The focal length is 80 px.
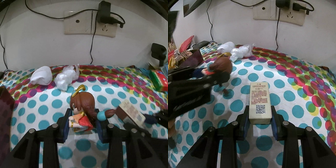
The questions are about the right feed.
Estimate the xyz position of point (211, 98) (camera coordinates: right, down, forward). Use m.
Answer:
(-0.086, 0.030, 0.151)

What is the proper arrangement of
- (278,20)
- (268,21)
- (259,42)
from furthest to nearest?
(259,42)
(268,21)
(278,20)

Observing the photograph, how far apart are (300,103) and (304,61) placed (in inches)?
6.56

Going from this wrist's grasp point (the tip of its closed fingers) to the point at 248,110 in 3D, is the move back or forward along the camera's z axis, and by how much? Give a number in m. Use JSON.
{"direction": "back", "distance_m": 0.024}

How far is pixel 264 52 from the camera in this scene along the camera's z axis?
0.851 ft

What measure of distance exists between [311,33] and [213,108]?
0.32 metres

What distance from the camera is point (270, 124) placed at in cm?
10.9

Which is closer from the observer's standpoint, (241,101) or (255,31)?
(241,101)

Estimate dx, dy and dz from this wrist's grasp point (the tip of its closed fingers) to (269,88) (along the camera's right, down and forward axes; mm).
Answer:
(22, -33, 29)

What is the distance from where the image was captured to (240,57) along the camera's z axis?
22.8 cm

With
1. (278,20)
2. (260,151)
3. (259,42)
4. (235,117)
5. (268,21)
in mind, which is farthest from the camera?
(259,42)

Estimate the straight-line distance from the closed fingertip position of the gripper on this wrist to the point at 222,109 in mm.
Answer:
68

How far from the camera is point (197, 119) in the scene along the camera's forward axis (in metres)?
0.12

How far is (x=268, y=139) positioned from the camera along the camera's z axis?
0.09m

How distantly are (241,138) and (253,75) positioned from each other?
5.63 inches

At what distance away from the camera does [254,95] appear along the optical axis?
11.5cm

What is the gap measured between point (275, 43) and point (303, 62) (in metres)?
0.12

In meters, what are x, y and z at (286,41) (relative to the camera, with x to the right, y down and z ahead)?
(0.113, -0.146, 0.221)

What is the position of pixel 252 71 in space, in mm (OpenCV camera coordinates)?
(1, -30, 194)

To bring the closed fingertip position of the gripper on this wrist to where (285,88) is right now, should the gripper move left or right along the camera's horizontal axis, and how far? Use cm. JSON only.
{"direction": "right", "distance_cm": 5.5}

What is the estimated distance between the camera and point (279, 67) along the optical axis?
19.7 cm

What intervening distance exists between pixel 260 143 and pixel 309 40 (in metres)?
0.29

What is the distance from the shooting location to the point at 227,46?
0.23 meters

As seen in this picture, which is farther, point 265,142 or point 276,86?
point 276,86

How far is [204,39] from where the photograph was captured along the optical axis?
0.45 meters

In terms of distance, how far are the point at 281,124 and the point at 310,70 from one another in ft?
0.66

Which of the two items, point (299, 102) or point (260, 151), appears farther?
point (299, 102)
